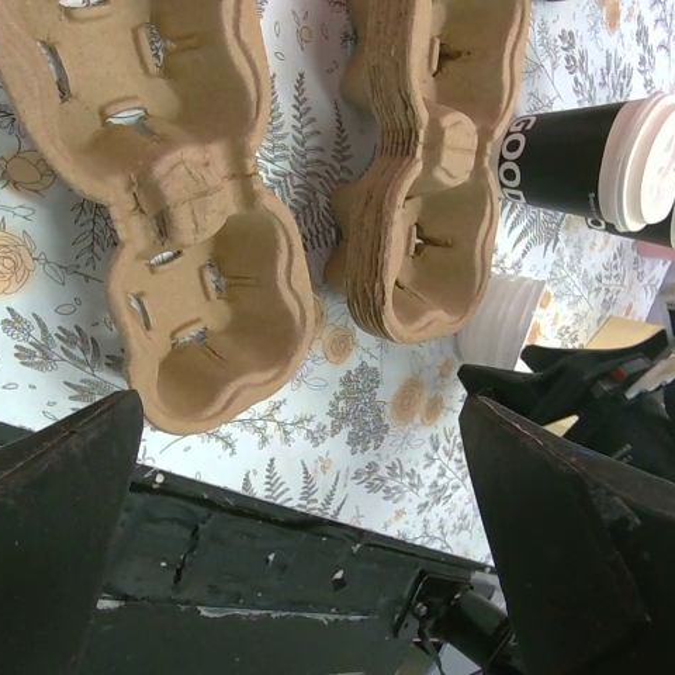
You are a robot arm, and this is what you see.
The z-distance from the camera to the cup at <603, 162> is 14.1 inches.
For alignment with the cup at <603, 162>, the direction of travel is right.
